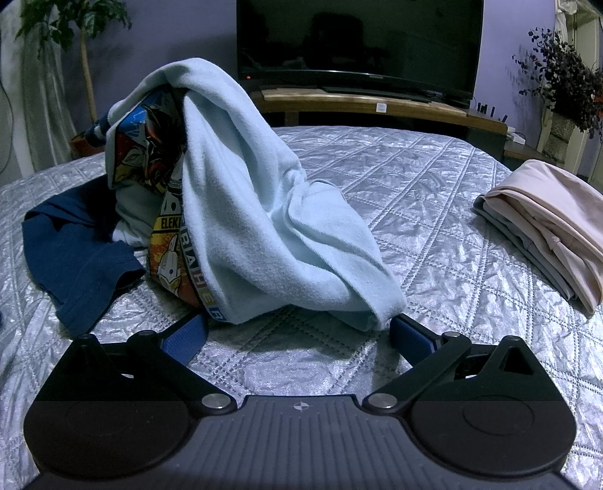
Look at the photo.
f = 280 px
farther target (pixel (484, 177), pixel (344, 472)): pixel (484, 177)
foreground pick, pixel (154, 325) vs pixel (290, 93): pixel (154, 325)
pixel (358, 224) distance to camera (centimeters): 15
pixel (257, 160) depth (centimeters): 15
